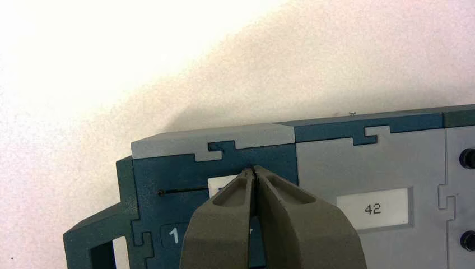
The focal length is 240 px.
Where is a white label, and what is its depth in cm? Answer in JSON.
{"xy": [375, 209], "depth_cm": 15.7}
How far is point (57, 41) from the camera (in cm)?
21.7
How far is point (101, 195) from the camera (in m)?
0.231
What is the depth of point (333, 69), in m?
0.236
